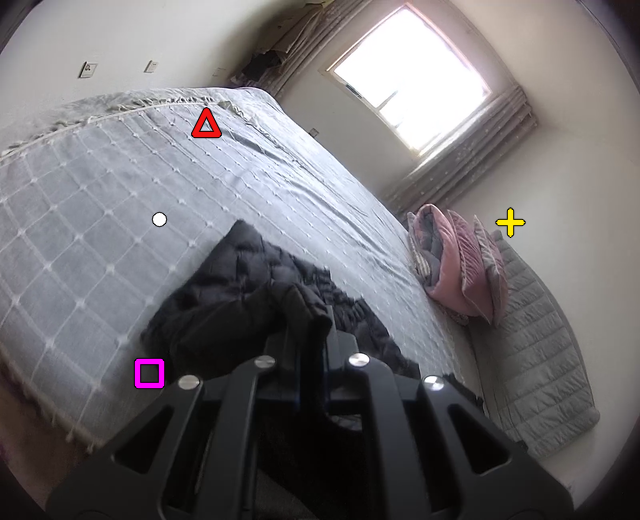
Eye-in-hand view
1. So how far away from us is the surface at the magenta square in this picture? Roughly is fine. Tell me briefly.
Somewhere near 220 mm.
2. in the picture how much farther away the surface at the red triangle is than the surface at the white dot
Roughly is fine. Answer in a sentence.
It's 306 mm farther away.
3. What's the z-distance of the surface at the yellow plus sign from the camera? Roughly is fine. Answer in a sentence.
Its depth is about 1622 mm.
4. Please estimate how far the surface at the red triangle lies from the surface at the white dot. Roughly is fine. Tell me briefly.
Around 487 mm, point to point.
